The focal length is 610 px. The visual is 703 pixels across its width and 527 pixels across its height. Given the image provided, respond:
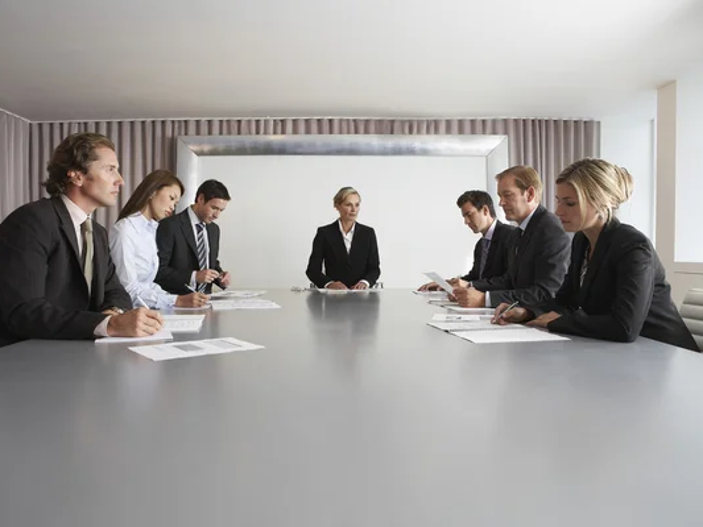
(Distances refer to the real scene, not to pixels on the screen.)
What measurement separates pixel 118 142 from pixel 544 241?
5.26m

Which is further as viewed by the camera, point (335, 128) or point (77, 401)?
point (335, 128)

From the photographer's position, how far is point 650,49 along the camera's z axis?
4465mm

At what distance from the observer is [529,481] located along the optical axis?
63cm

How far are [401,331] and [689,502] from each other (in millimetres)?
1346

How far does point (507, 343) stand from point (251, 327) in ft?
2.66

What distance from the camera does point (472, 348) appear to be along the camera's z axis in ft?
5.13

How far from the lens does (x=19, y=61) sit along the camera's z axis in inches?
181

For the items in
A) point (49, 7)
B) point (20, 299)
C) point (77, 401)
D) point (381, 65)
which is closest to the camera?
point (77, 401)

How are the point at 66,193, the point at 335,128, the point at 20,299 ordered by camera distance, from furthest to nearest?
the point at 335,128
the point at 66,193
the point at 20,299

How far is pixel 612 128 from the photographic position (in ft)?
23.3

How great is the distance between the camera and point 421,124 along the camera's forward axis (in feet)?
21.8

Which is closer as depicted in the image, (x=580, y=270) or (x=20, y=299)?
(x=20, y=299)

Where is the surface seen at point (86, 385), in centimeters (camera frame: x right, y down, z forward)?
(-47, 22, 108)

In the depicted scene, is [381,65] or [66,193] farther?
[381,65]

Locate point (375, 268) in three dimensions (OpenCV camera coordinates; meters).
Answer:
(0.19, 0.04, 4.85)

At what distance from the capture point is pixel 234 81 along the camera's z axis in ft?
16.9

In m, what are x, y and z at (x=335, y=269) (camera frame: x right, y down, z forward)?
(-0.13, 0.05, 4.86)

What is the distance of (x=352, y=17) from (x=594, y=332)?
274 centimetres

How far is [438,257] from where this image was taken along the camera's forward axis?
21.8 feet

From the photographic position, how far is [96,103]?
5.89m

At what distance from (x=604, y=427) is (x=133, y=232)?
2432 millimetres

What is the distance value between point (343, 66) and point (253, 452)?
4.42 meters
